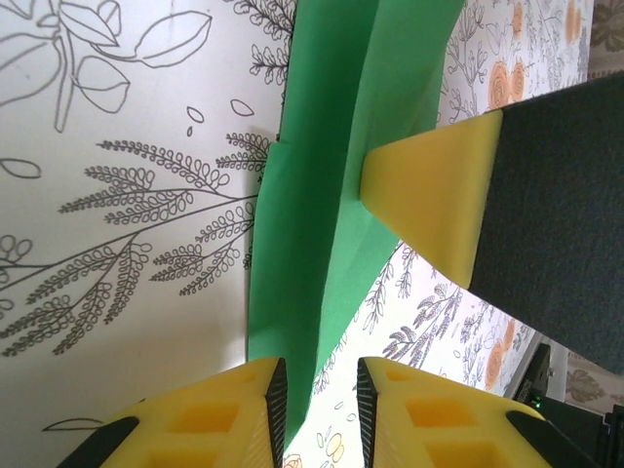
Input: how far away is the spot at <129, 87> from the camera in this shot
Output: Around 0.073 m
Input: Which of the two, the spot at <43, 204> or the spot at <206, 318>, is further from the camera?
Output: The spot at <206, 318>
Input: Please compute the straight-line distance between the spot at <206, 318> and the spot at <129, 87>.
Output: Around 0.053 m
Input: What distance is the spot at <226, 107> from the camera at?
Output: Around 0.090 m
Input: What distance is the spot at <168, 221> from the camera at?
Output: Around 0.082 m
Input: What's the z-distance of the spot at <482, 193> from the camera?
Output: Around 0.073 m
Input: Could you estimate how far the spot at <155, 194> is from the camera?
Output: Around 0.079 m
